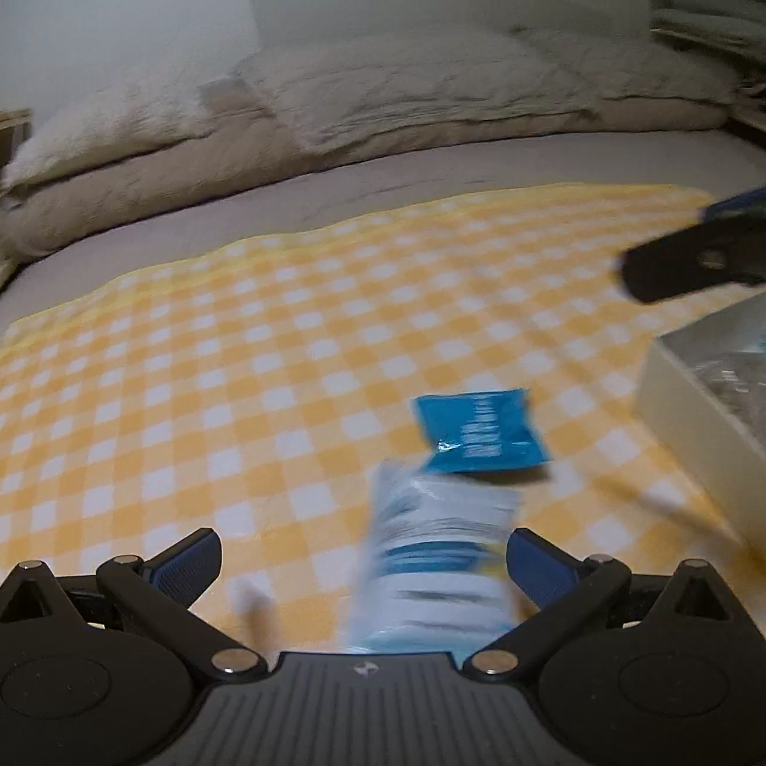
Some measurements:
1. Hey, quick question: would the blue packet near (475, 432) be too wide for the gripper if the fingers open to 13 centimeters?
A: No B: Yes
A
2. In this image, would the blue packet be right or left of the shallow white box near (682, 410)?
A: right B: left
B
